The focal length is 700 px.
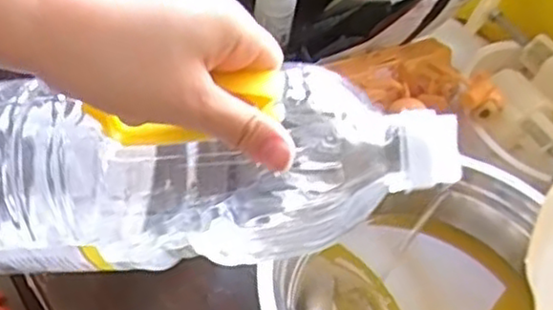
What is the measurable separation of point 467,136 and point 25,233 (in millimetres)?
409

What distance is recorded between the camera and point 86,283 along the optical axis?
546 millimetres

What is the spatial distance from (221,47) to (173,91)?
30 millimetres

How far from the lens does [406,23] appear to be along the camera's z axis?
65.4 centimetres

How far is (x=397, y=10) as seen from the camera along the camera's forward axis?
1.918 feet

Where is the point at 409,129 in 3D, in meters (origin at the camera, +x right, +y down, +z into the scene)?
(0.064, -0.012, 0.342)

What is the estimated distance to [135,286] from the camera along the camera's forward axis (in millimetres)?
554

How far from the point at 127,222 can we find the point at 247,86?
0.408 feet

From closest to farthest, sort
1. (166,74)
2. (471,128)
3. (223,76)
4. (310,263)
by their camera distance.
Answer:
(166,74) < (223,76) < (310,263) < (471,128)

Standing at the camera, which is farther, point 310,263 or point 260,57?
point 310,263

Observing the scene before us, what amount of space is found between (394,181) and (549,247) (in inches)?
3.85

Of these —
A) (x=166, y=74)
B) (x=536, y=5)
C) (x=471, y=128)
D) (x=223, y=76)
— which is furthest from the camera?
(x=536, y=5)

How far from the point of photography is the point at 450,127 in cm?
35.5

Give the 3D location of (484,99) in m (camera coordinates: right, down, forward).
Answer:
(0.176, -0.047, 0.610)

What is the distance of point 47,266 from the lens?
1.198ft

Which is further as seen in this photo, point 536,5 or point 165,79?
point 536,5

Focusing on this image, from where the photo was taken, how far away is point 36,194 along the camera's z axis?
40.6cm

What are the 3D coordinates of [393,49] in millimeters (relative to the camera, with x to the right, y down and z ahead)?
(110, -101, 677)

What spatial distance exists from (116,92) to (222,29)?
0.05 m

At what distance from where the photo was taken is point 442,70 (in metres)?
0.66

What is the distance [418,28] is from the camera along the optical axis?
2.206ft

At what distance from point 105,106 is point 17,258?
0.12m

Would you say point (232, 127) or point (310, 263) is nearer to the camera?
point (232, 127)
